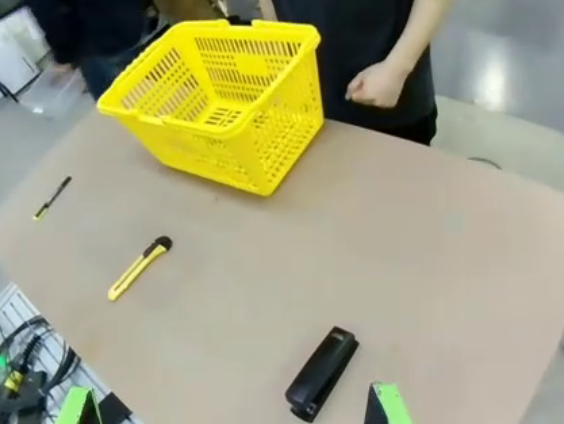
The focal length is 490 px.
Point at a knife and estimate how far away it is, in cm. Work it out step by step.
Location: (139, 268)
Endpoints: (108, 298), (168, 238)
Size in the image = sqrt((168 - 108)^2 + (298 - 238)^2) = 85 px
Physical size ≈ 14.6 cm
Distance = focal length * physical size / size in the image = 490 * 14.6 / 85 = 84.2 cm
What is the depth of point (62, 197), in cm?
107.1
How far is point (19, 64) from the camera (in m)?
4.23
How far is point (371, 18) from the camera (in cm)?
86.4
